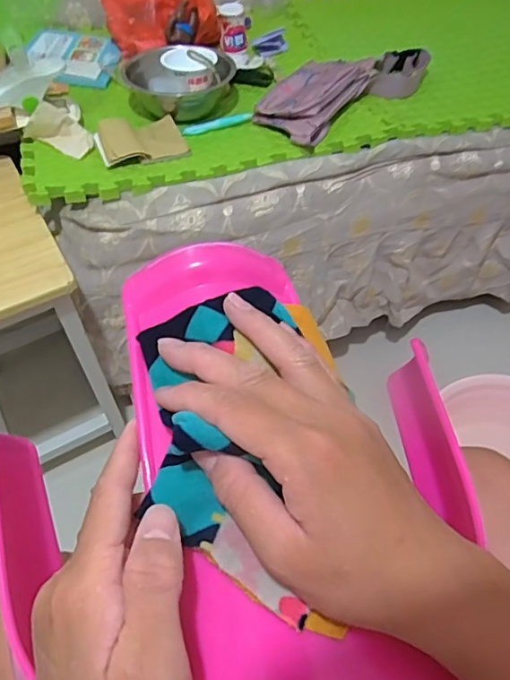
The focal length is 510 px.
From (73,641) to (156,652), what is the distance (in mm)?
30

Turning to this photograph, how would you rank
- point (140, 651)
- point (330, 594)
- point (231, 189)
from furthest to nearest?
1. point (231, 189)
2. point (330, 594)
3. point (140, 651)

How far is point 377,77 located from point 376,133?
166 millimetres

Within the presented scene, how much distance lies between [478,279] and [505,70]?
0.412m

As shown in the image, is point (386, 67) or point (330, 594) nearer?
point (330, 594)

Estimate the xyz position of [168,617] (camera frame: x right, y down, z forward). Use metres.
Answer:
(-0.029, 0.095, 0.174)

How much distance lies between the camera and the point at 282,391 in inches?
8.53

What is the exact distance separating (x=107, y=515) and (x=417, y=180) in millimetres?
805

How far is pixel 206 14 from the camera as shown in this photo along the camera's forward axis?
0.988 m

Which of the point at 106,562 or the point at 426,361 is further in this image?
the point at 426,361

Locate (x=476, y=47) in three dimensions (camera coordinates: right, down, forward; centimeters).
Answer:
(47.3, -62.5, 110.0)

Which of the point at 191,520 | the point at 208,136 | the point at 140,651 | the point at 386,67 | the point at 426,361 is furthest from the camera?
the point at 386,67

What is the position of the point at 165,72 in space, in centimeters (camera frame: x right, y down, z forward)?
(-15.5, -46.3, 88.9)

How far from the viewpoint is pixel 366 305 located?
102.1cm

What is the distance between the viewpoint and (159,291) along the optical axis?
27.7cm

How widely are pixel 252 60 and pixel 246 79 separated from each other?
0.141 feet

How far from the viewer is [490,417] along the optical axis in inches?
40.17

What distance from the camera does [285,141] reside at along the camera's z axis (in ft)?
2.733

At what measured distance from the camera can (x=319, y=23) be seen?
1.147 m

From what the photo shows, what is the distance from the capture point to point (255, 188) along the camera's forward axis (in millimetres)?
779

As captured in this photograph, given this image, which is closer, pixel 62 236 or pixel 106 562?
pixel 106 562

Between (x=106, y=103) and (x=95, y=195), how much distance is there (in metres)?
0.302

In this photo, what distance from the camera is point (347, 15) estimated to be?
3.957 feet
